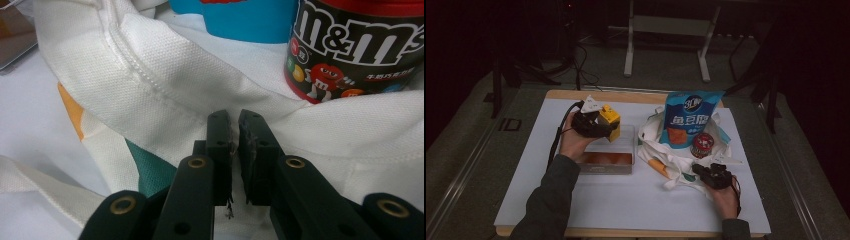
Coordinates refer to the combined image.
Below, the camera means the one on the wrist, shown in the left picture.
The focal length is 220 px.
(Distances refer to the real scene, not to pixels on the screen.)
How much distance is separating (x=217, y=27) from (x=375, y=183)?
140 millimetres

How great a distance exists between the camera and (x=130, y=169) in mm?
113

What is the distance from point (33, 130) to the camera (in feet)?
0.488

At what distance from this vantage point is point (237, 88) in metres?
0.092

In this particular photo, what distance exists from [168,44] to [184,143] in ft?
0.132

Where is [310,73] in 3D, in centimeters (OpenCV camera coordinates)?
(5.1, -2.4, 11.1)

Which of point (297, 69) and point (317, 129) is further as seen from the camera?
point (297, 69)

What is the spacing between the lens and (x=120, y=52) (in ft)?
0.268

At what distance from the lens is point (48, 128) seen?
0.484 ft

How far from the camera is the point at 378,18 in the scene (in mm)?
75

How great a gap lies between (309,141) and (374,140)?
0.024m

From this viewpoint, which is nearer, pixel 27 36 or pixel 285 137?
pixel 285 137

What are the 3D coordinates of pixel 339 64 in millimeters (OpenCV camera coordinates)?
(57, -24, 95)

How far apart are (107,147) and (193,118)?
0.066m

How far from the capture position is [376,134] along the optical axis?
0.085m

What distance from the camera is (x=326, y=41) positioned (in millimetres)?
92

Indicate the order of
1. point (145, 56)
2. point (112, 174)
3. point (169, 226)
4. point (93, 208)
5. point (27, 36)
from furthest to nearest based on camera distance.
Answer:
point (27, 36)
point (112, 174)
point (93, 208)
point (145, 56)
point (169, 226)
